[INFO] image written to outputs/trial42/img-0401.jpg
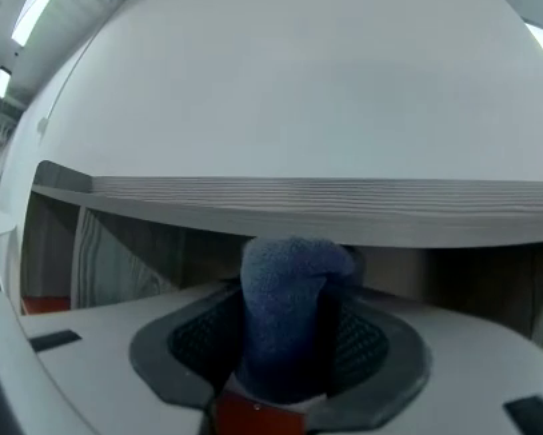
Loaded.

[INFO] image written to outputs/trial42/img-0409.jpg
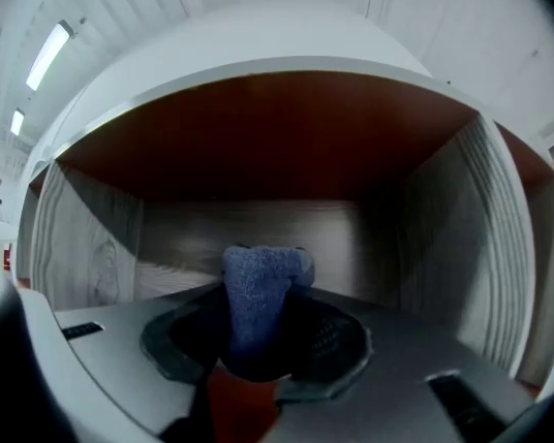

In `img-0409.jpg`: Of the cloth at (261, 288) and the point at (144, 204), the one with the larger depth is the point at (144, 204).
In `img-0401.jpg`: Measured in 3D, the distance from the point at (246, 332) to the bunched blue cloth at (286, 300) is 2.9 cm.
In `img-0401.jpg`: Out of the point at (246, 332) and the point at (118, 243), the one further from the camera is the point at (118, 243).
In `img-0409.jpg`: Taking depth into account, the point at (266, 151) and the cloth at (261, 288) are 7.6 cm apart.
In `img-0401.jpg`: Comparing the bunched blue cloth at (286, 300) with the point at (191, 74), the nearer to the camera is the bunched blue cloth at (286, 300).
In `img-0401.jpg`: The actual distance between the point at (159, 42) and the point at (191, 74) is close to 28.8 cm.
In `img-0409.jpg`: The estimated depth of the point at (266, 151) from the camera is 8.5 cm.
